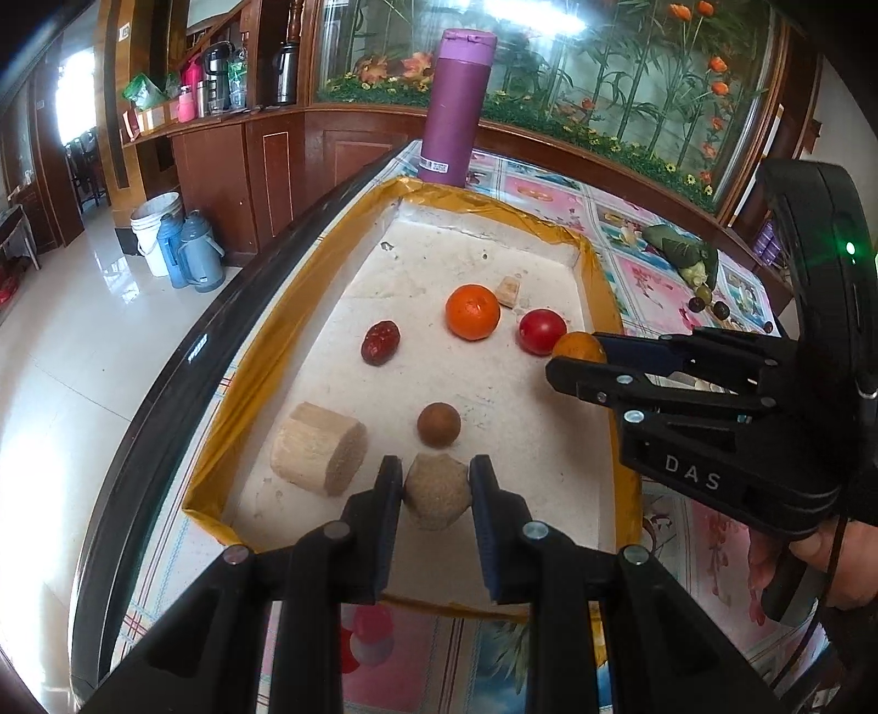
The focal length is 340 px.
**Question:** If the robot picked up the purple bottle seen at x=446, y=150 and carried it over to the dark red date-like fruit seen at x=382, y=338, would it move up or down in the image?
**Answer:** down

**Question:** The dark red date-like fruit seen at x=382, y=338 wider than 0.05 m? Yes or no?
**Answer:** No

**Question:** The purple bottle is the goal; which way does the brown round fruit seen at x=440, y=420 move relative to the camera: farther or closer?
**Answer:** farther

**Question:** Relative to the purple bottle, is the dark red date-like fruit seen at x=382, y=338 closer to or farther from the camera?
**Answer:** closer

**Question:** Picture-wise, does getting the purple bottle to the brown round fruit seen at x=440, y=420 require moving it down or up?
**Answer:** down

